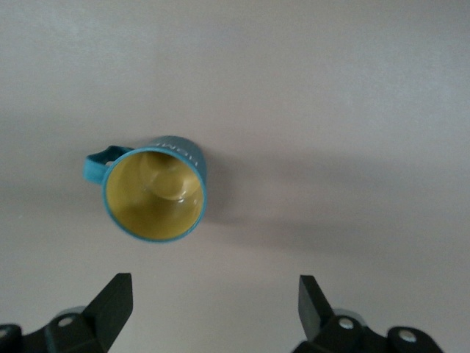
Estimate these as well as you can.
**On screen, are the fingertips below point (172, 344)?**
no

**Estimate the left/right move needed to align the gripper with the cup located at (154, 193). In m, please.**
left 0.08 m

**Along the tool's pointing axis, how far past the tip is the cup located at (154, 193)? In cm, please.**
16 cm

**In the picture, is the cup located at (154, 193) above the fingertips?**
yes

